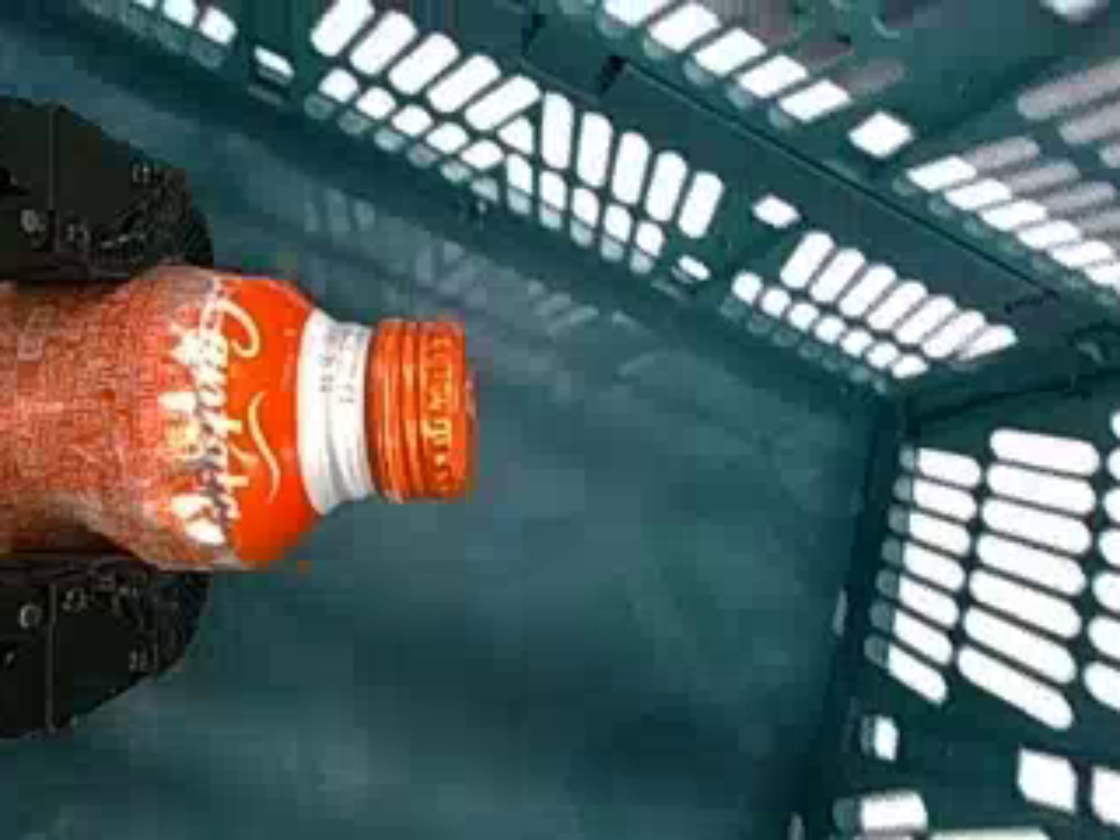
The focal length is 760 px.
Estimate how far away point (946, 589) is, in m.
0.276
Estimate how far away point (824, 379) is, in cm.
32.8
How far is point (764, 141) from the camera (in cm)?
21.8
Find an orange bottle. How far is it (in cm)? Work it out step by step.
Pixel: (246, 421)
Edges: (159, 267), (159, 565)
Span in the image = 565 - 267 = 298 px
Real span ~ 5.7 cm
Depth = focal length * real span / span in the image = 760 * 5.7 / 298 = 14.5 cm
